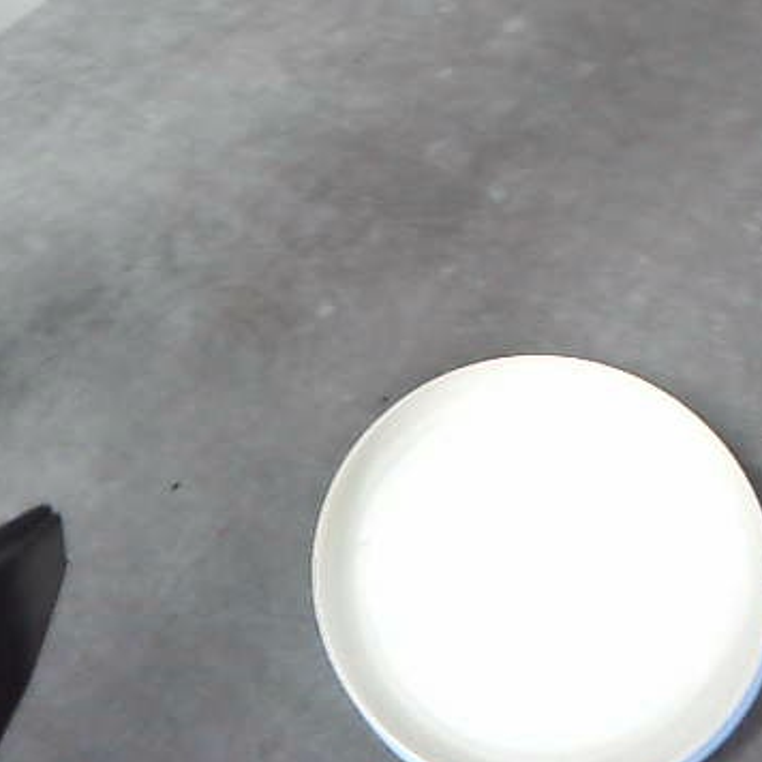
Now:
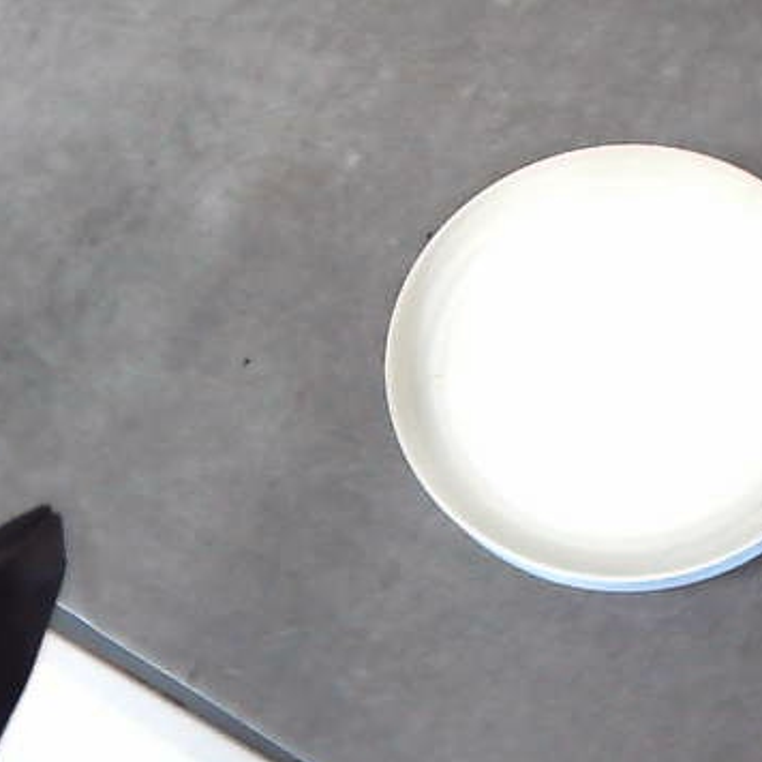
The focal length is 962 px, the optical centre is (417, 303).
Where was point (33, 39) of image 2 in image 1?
[40, 122]
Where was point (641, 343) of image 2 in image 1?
[566, 553]
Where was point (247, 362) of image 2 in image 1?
[175, 487]
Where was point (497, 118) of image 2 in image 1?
[470, 303]
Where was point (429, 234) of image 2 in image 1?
[386, 400]
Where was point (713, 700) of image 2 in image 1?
out of view
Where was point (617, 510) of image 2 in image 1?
[513, 720]
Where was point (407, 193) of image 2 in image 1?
[370, 354]
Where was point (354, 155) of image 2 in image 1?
[328, 305]
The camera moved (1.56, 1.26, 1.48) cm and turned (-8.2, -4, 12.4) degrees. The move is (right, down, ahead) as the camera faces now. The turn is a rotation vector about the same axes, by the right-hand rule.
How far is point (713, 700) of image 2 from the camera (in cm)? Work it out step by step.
Match in image 1: out of view, so can't triangulate
Depth ≈ 36.7 cm
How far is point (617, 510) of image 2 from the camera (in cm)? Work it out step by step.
Match in image 1: (513, 720)
Lens distortion: small
Without the rotation = (513, 720) rotated by (8.2, 4, -12.4) degrees = (645, 534)
Shift in x = 645 − 617 = 28 px
Pixels from centre = 645 − 417 = 228 px
Depth = (focal length × move right − pixels from centre × move ahead) ÷ shift = (962 × 1.56 − 228 × 1.48) ÷ 28 = (1500.72 − 337.44) ÷ 28 = 1163.28 ÷ 28 = 41.5 cm
